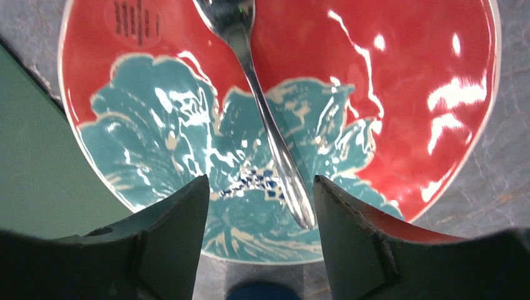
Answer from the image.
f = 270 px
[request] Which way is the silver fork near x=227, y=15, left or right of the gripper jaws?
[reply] Left
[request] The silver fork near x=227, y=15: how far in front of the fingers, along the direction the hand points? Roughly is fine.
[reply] ~5 centimetres
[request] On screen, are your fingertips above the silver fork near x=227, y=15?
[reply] No
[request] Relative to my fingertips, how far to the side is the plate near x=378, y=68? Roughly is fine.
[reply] 6 centimetres right
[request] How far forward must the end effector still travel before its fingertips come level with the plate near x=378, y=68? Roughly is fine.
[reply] ~4 centimetres
